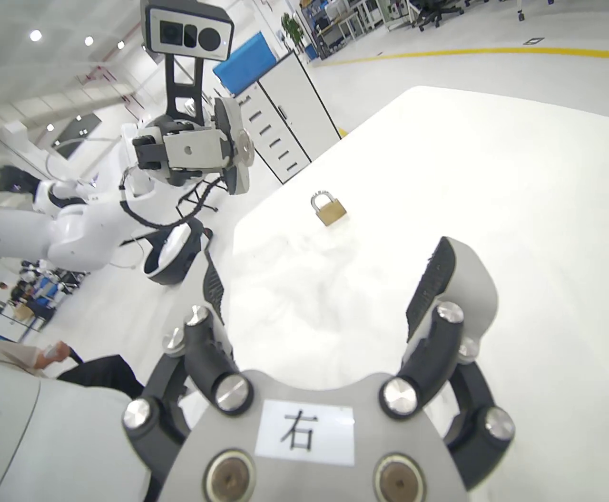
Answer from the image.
<question>Depth of the white cabinet seen at (280, 134) from the viewer, in inches? Answer in a sentence.</question>
<answer>The camera sees the white cabinet seen at (280, 134) at a depth of 82.3 inches.</answer>
<question>Does the key seen at (245, 146) appear closer to the camera than the white table seen at (476, 167) in this picture?</question>
<answer>Yes.</answer>
<question>In three-dimensional space, how far apart are the white table seen at (476, 167) and the key seen at (245, 146), in inches? Answer in a sentence.</question>
<answer>Measured point to point, the white table seen at (476, 167) and the key seen at (245, 146) are 11.3 inches apart.</answer>
<question>Distance from the small brass padlock seen at (328, 209) to the white cabinet seen at (280, 134), in inches? Answer in a sentence.</question>
<answer>The distance of the white cabinet seen at (280, 134) from the small brass padlock seen at (328, 209) is about 77.1 inches.</answer>
<question>Which of the two, the small brass padlock seen at (328, 209) or the spot at (510, 54), is further from the camera? Answer in a sentence.</question>
<answer>As for the small brass padlock seen at (328, 209) and the spot at (510, 54), the farther away is the spot at (510, 54).</answer>
